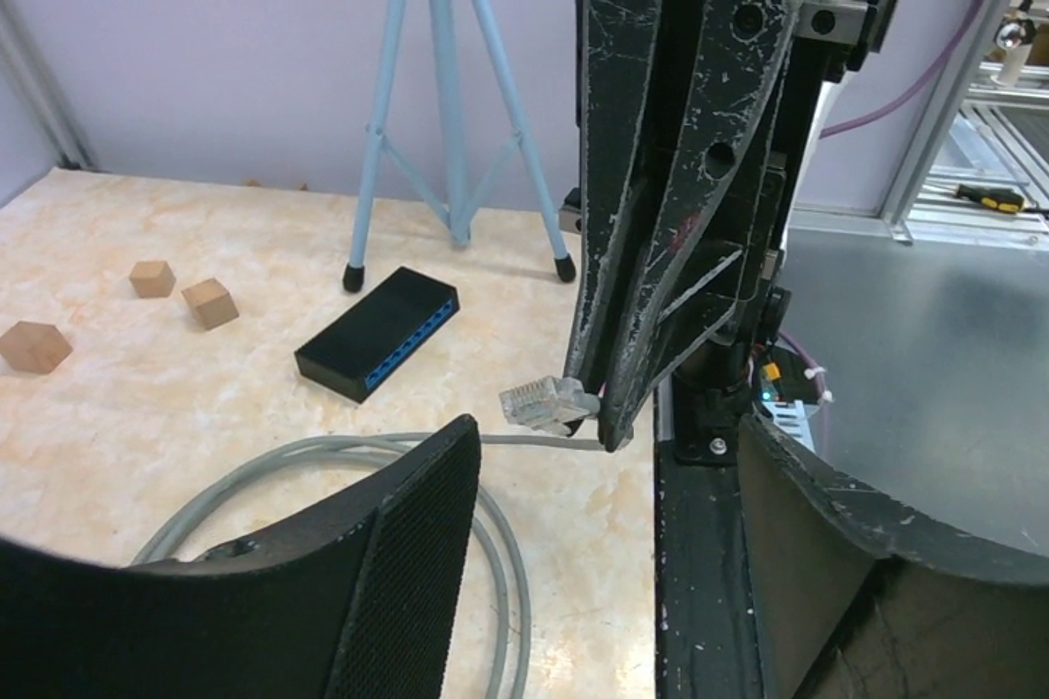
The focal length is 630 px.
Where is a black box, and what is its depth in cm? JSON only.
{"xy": [360, 348], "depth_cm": 53.5}
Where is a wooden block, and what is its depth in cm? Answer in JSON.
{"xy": [34, 348], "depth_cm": 50.8}
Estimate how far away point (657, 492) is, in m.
0.488
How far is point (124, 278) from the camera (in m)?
0.609
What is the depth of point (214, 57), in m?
0.704
